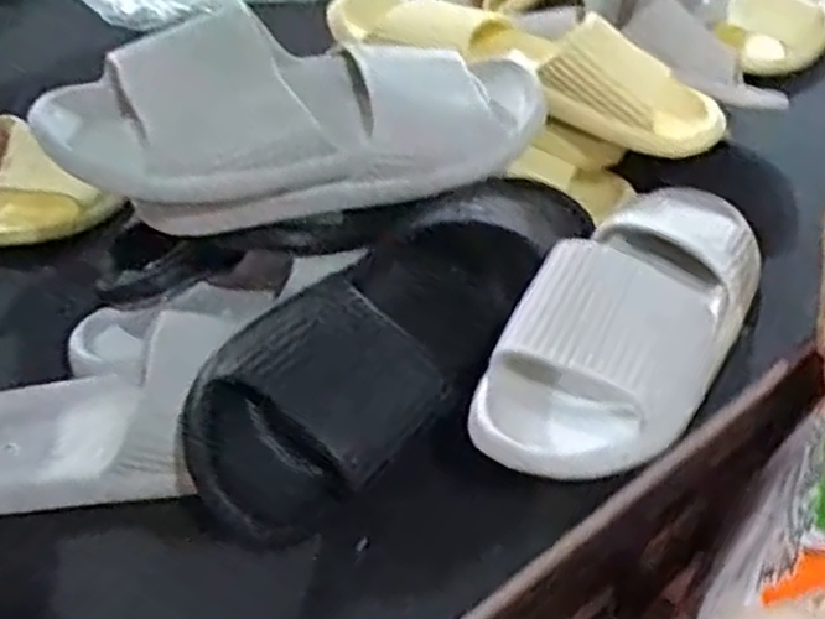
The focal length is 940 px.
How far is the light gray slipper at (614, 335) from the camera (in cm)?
59.5
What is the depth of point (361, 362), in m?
0.55
